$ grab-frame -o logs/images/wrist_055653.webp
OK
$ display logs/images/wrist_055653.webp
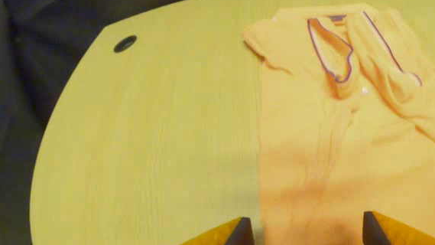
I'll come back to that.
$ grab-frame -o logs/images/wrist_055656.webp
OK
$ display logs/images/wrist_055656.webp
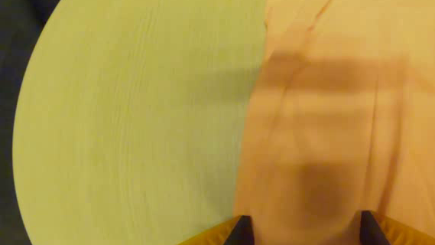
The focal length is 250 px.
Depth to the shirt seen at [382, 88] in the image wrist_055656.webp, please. about 134 mm
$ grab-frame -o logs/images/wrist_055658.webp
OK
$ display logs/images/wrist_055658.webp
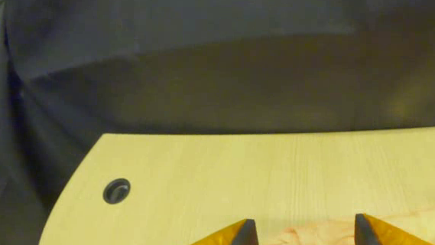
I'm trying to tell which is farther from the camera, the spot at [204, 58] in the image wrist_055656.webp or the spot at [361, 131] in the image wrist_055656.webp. the spot at [204, 58] in the image wrist_055656.webp
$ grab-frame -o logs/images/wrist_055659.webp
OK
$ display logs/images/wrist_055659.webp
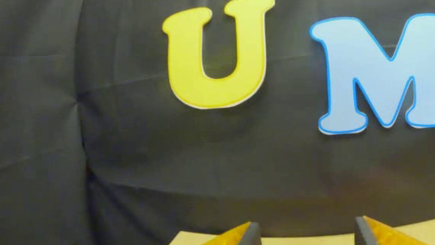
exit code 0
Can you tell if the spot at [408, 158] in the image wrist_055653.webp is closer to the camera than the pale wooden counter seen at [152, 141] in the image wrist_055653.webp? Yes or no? yes
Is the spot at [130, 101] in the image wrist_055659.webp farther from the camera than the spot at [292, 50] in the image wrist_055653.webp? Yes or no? yes
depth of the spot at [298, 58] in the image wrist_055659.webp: about 609 mm
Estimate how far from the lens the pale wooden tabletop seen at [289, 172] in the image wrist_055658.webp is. about 334 mm
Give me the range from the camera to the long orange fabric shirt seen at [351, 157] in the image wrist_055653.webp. about 195 mm
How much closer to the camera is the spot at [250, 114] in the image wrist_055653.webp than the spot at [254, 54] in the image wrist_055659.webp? 387 mm
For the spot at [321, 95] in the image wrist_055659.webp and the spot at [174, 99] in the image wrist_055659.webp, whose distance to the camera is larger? the spot at [174, 99] in the image wrist_055659.webp
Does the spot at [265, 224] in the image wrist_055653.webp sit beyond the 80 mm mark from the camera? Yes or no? yes
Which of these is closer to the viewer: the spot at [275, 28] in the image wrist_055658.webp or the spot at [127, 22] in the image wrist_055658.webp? the spot at [275, 28] in the image wrist_055658.webp
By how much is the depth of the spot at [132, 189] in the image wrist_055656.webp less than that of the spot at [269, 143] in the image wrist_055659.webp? 471 mm
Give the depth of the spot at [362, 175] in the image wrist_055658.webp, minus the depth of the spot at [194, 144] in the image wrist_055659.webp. -450 mm
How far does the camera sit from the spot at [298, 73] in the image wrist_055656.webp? about 155 mm
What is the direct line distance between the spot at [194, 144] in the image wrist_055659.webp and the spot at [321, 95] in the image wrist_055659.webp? about 400 mm
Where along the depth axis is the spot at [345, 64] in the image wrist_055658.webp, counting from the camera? about 272 mm
